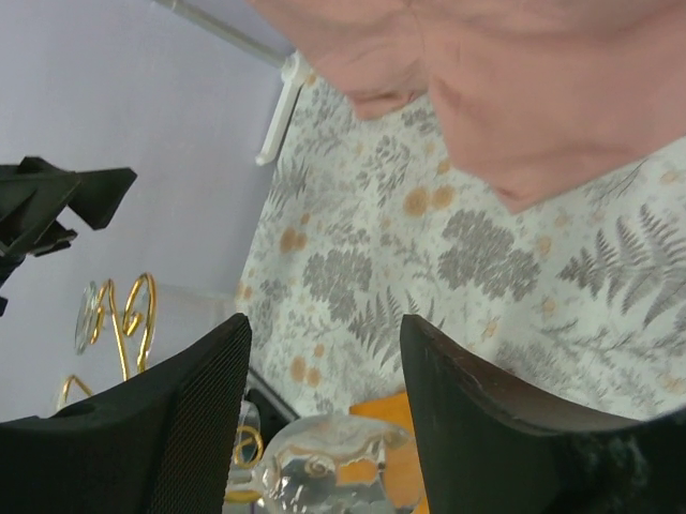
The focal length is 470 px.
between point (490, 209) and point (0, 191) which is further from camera point (490, 209)
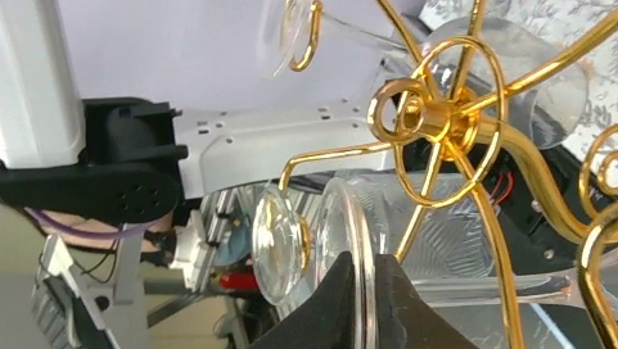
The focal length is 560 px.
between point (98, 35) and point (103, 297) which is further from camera point (103, 297)
